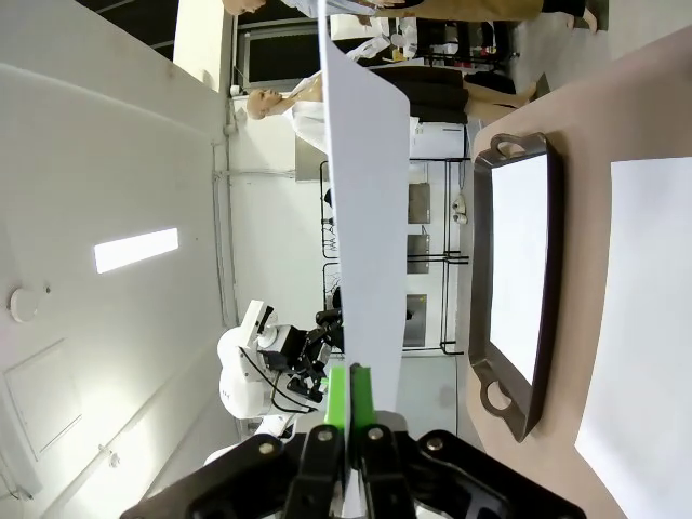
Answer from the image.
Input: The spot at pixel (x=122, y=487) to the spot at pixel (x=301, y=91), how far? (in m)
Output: I'd say 2.861 m.
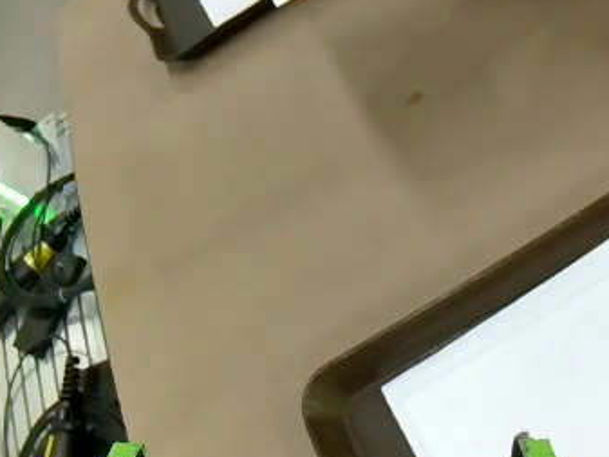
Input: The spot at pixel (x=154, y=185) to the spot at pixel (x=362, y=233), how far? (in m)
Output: I'd say 0.251 m.
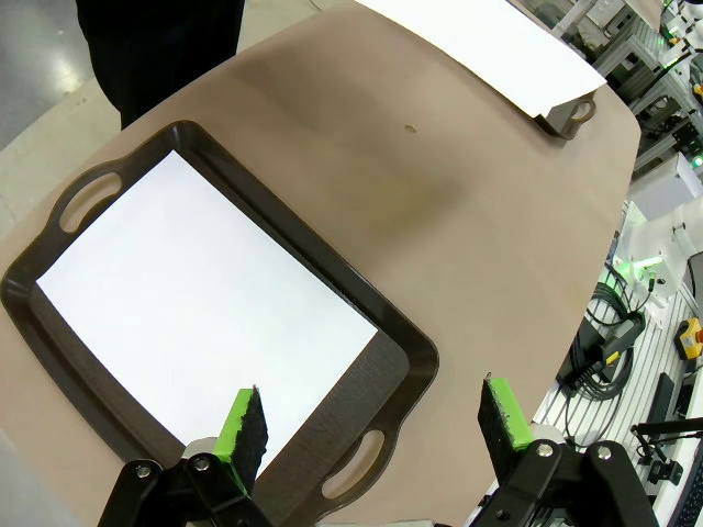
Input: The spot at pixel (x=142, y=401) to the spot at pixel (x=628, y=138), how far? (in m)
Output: I'd say 1.035 m.
